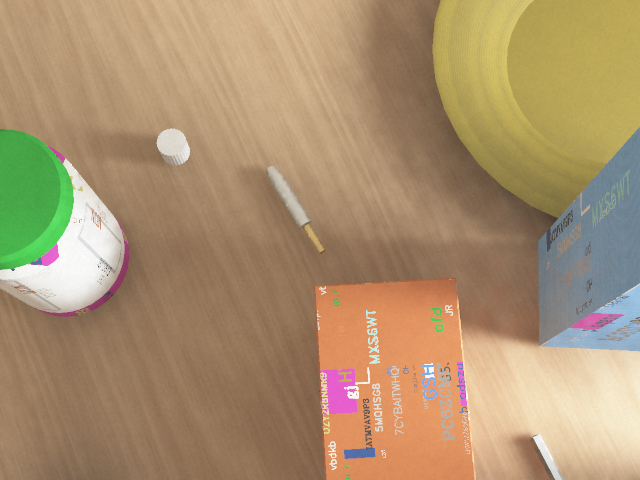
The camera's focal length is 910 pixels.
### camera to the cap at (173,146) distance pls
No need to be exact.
The image puts the cap at (173,146) at a depth of 19 inches.

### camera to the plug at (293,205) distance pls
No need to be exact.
The image puts the plug at (293,205) at a depth of 19 inches.

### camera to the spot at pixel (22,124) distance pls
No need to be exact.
The image puts the spot at pixel (22,124) at a depth of 20 inches.

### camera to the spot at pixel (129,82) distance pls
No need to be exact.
The image puts the spot at pixel (129,82) at a depth of 20 inches.

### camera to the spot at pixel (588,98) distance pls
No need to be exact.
The image puts the spot at pixel (588,98) at a depth of 20 inches.

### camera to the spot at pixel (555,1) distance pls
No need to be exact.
The image puts the spot at pixel (555,1) at a depth of 21 inches.

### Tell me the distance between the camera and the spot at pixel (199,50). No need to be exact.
From where the picture was taken, the spot at pixel (199,50) is about 21 inches away.

